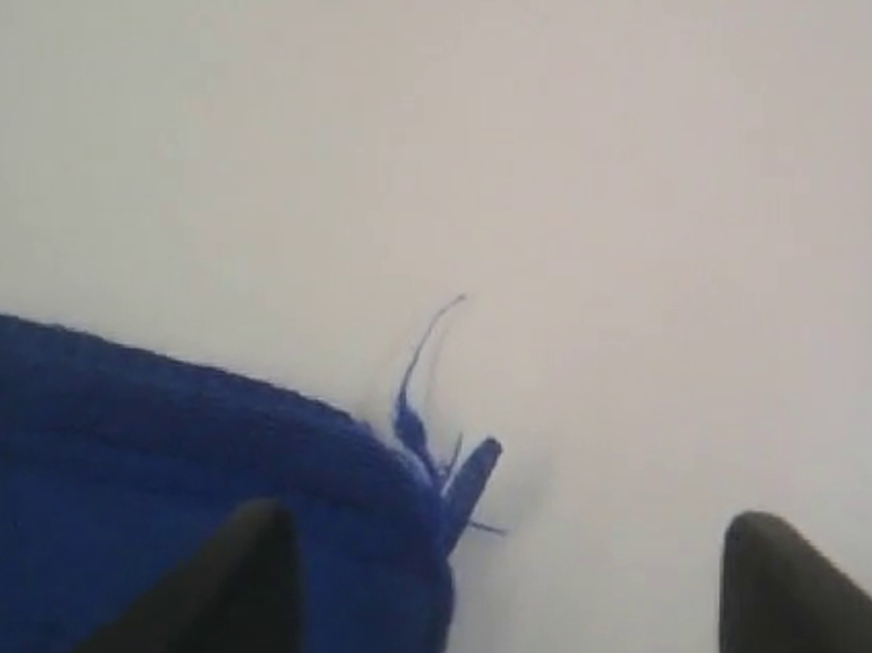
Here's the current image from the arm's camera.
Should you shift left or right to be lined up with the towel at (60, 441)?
left
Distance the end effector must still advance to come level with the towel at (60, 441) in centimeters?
5.4
